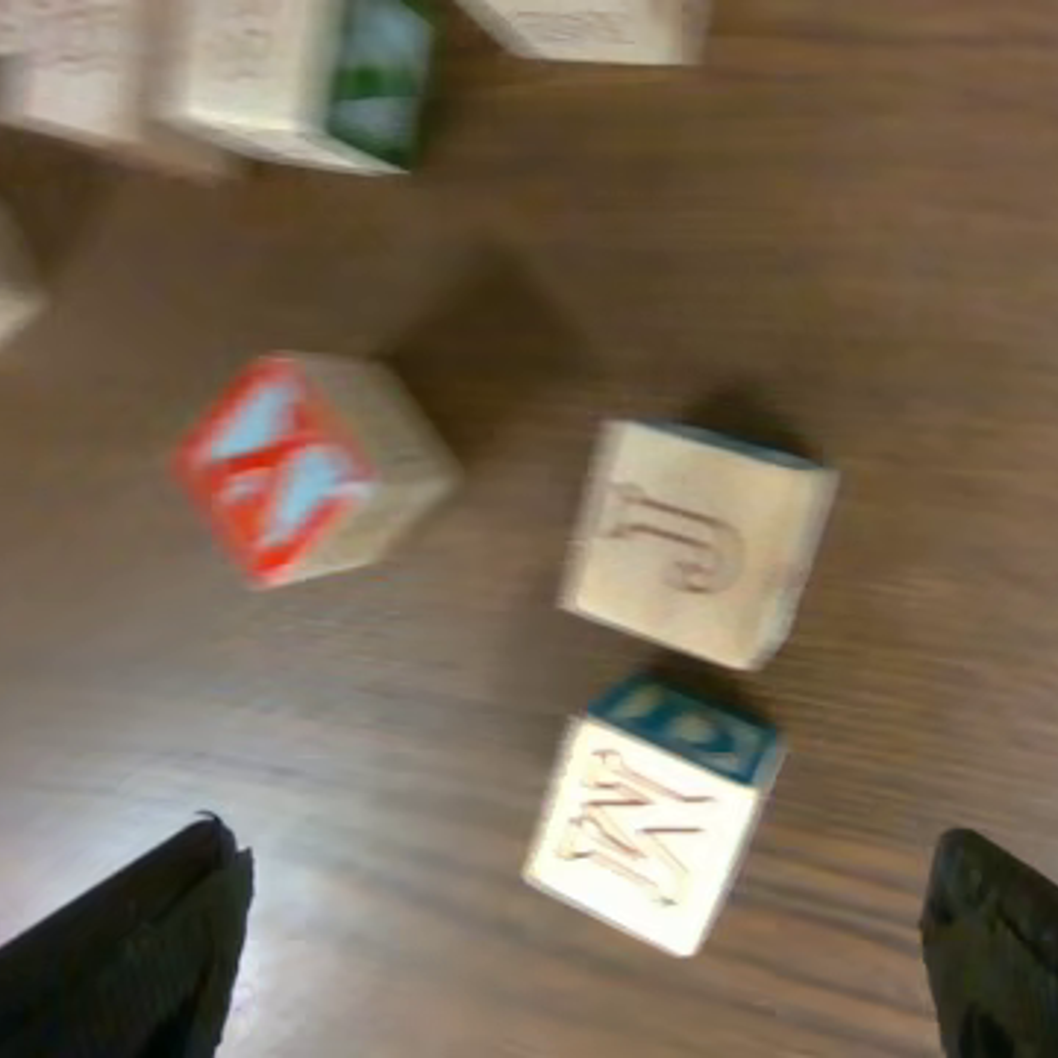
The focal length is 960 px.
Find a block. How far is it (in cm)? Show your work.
Location: (668, 762)
Opposite edges: (603, 917), (695, 698)
Apparent size = √((695 − 603)² + (917 − 698)²) = 238 px
Real size ≈ 3.9 cm
Depth = focal length × real size / apparent size = 960 × 3.9 / 238 = 15.7 cm
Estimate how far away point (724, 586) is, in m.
0.140
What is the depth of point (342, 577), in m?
0.199
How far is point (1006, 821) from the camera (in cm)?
15.8
